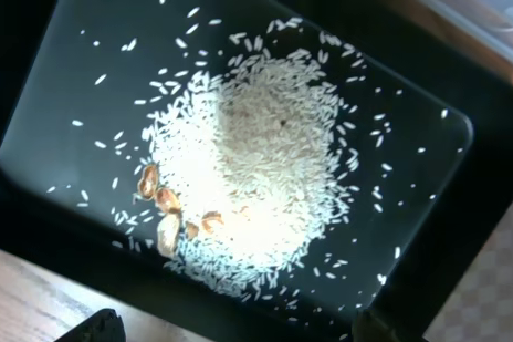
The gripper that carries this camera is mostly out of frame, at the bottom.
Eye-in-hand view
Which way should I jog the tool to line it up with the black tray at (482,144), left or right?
right
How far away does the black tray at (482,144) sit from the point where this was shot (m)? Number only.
0.213
